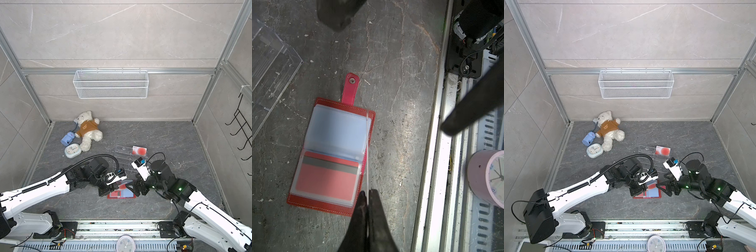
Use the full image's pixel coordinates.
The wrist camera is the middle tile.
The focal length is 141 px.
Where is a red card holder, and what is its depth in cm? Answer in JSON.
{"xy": [320, 199], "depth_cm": 21.0}
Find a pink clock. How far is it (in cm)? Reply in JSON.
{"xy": [501, 178], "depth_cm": 22.5}
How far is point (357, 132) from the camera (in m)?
0.233
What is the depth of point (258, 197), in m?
0.211
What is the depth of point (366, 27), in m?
0.280
